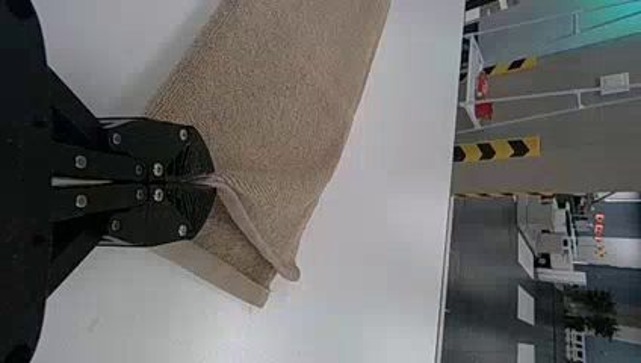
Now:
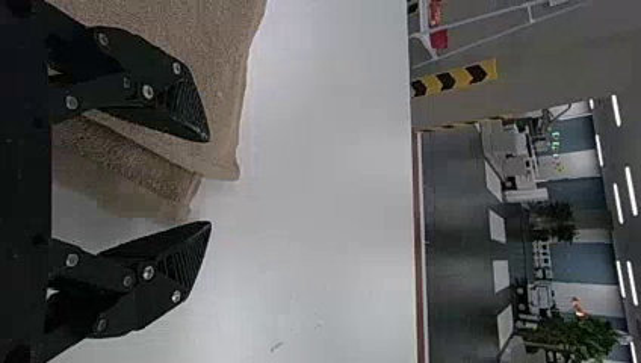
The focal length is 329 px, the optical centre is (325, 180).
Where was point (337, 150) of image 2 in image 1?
[379, 233]
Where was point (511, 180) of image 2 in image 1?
[545, 257]
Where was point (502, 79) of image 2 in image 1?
[545, 157]
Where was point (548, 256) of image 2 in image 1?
[582, 349]
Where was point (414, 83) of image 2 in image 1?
[455, 148]
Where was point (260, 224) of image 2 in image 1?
[303, 303]
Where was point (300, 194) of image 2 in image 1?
[340, 275]
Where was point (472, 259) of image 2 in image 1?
[494, 337]
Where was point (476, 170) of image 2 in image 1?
[508, 241]
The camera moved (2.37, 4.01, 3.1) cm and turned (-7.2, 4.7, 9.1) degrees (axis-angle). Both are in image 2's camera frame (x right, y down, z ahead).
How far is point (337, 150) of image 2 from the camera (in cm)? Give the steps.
Match in image 1: (379, 233)
Lens distortion: small
Corrected for the turn = (379, 233) rotated by (7.2, -4.7, -9.1) degrees = (356, 184)
Shift in y = 184 − 150 = 34 px
Pixels from centre = 184 − 180 = 4 px
Depth = (focal length × move down − pixels from centre × move ahead) / shift = (329 × 4.01 − 4 × 3.1) / 34 = (1319.29 − 12.4) / 34 = 1306.89 / 34 = 38.4 cm
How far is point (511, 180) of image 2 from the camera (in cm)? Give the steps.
Match in image 1: (545, 257)
Lens distortion: small
Corrected for the turn = (545, 257) rotated by (7.2, -4.7, -9.1) degrees = (511, 181)
Shift in y = 181 − 180 = 1 px, too small to triangulate
Estimated depth ≈ 825.6 cm
